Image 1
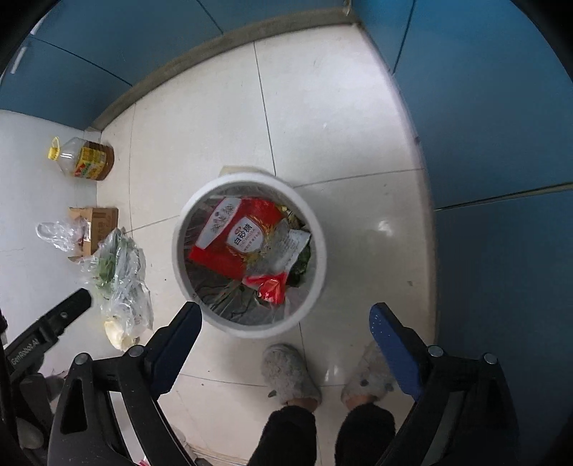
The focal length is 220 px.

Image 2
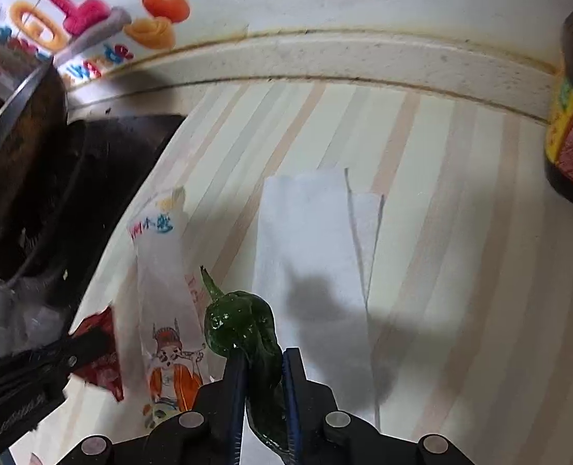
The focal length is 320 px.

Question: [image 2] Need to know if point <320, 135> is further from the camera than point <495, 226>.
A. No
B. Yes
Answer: B

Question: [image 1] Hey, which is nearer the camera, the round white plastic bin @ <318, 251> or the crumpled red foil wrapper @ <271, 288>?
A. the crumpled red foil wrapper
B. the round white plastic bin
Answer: B

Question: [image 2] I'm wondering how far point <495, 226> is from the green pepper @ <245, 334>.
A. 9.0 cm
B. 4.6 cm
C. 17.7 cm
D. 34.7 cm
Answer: C

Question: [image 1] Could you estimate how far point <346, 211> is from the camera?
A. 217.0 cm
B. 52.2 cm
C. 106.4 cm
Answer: B

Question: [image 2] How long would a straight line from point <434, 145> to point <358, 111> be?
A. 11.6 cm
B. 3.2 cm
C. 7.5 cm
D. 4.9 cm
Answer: C

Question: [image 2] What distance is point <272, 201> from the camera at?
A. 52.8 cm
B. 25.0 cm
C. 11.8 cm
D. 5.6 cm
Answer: B

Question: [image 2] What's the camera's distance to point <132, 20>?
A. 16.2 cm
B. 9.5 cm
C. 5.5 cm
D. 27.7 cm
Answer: D

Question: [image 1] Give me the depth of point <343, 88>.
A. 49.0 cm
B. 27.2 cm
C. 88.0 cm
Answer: A

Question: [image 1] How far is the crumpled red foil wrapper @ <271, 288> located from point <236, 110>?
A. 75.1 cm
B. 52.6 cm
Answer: B

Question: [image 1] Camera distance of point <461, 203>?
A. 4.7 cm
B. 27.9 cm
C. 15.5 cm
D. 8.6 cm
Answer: B

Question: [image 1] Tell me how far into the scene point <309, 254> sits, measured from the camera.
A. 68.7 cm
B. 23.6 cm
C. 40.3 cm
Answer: C

